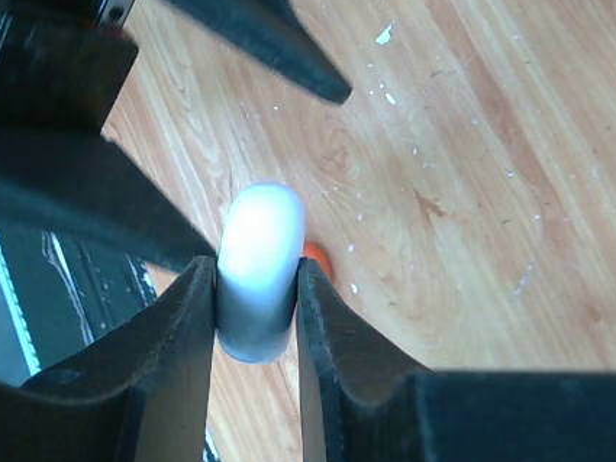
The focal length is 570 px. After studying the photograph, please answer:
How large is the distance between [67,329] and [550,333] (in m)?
0.341

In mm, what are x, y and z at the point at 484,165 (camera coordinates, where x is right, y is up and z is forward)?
(108, 40, 350)

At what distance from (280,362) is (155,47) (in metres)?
0.249

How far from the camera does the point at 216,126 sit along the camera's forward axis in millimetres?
399

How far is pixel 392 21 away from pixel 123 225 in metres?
0.265

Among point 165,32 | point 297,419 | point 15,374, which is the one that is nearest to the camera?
point 297,419

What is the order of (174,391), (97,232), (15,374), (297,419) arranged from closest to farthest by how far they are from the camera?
1. (174,391)
2. (97,232)
3. (297,419)
4. (15,374)

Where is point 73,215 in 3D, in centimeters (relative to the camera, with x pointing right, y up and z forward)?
(-6.8, 0.5, 16.0)

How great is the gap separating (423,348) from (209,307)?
258 millimetres

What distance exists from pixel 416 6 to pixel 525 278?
0.184 meters

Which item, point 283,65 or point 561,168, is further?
point 561,168

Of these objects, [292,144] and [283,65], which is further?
[292,144]

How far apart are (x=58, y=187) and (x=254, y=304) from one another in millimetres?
74

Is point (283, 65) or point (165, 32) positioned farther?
point (165, 32)

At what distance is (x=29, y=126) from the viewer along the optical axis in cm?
18.2

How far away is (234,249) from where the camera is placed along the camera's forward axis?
0.445 ft

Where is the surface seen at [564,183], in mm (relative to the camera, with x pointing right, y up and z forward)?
(151, 28, 338)

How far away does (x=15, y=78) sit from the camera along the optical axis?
16.7 centimetres

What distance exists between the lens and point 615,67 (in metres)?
0.330

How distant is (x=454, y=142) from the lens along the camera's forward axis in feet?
1.164

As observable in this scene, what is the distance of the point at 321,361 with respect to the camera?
8.4cm

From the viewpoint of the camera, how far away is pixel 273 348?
0.142 m

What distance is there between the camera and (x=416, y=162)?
1.184ft
